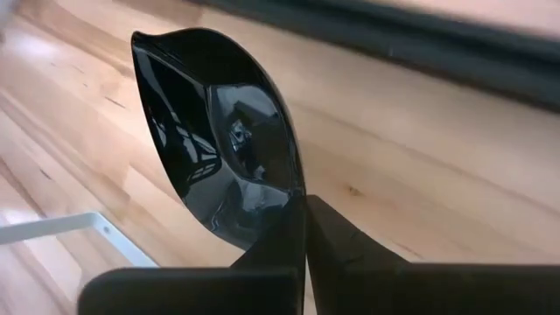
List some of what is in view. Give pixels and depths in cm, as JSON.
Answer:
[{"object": "glossy black leaf-shaped mini plate", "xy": [220, 144], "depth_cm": 13.0}]

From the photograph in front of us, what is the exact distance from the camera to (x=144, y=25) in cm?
21.7

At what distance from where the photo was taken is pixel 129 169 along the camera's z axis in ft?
0.747

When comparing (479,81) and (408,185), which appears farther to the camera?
(408,185)

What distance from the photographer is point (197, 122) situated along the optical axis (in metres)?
0.129

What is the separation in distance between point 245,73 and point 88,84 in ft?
0.692

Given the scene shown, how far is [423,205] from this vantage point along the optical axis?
0.128m

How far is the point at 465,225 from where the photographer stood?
0.121m

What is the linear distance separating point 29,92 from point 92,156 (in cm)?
13.9

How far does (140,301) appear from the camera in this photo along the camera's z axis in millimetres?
35

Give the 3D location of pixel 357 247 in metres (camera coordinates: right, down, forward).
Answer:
(0.018, 0.021, 0.066)

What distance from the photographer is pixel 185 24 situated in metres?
0.196

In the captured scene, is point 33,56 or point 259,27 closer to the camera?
point 259,27

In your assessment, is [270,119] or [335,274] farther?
[270,119]

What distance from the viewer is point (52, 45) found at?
11.22 inches

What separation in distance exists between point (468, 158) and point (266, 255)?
10.4cm

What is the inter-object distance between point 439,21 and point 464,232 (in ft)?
0.290

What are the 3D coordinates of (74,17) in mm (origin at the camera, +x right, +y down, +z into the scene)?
(-192, -134, 264)
